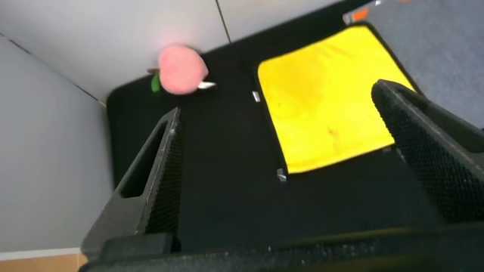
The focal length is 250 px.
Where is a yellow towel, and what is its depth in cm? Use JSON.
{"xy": [318, 79], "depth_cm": 56.6}
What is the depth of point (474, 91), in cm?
51.2
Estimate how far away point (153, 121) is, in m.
0.587
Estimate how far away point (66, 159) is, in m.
0.468
